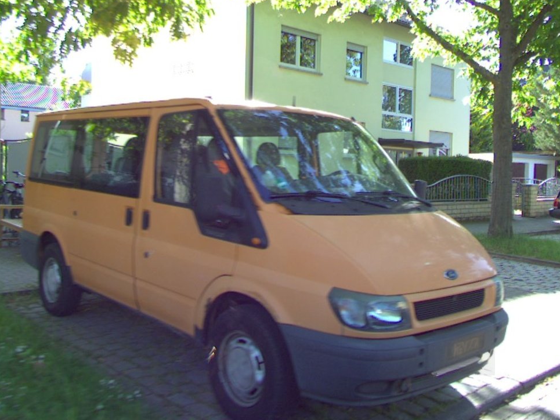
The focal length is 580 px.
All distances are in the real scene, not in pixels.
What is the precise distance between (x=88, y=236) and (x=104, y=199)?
0.39 metres

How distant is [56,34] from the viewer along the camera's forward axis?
19.2 feet

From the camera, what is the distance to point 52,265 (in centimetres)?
565

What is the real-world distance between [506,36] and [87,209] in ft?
32.9

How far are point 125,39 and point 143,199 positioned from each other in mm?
2483

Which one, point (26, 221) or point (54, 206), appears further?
point (26, 221)

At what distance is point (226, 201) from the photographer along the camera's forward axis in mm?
3451

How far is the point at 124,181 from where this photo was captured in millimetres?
4579

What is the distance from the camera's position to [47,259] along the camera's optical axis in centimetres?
566

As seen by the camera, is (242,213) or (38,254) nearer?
(242,213)

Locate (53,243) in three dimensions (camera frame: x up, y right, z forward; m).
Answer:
(-0.33, -2.28, 5.60)

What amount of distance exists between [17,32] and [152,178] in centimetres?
279

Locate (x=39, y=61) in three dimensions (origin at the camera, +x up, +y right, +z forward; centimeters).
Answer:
(157, -266, 606)

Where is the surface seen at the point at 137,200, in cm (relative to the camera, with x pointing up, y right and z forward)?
(7, -111, 437)

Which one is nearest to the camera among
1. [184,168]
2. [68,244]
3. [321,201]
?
[321,201]

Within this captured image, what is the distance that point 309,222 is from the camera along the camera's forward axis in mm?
3354

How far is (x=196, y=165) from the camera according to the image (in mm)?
3904

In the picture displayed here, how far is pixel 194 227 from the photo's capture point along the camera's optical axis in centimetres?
388

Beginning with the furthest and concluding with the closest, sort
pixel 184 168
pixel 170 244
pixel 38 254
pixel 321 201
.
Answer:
pixel 38 254 > pixel 184 168 > pixel 170 244 > pixel 321 201

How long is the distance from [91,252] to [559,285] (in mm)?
6743

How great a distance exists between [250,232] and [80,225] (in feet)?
7.36

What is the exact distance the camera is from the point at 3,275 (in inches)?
269
